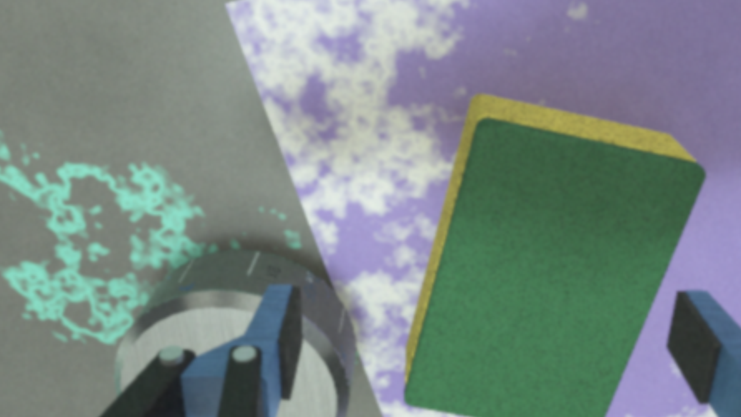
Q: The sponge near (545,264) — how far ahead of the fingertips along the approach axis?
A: ~4.5 centimetres.
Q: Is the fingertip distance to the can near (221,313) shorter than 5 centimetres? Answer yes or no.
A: No.
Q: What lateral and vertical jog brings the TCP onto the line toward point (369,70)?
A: 3.3 centimetres to the left; 4.5 centimetres up.
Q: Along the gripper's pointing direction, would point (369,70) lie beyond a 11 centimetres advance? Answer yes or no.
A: No.
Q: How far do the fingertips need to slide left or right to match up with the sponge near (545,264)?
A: 2.5 centimetres to the right.
